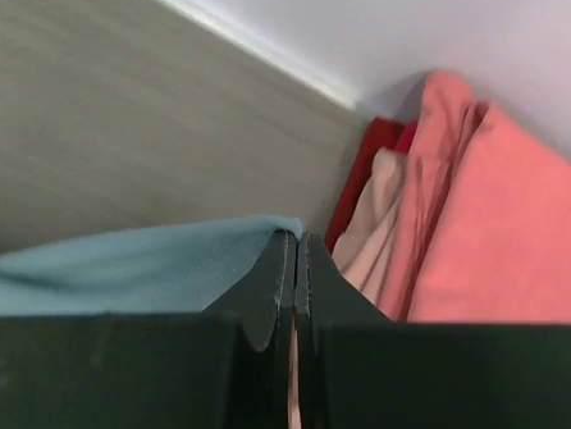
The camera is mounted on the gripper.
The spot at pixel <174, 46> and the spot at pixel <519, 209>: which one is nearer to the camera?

The spot at pixel <519, 209> is the nearer one.

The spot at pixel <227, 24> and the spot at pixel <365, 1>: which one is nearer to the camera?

The spot at pixel <365, 1> is the nearer one.

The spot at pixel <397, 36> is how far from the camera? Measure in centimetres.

That's 32.0 centimeters.

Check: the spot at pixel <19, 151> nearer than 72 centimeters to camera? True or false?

true

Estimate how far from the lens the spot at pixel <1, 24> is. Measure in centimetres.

Approximately 31.6 centimeters.

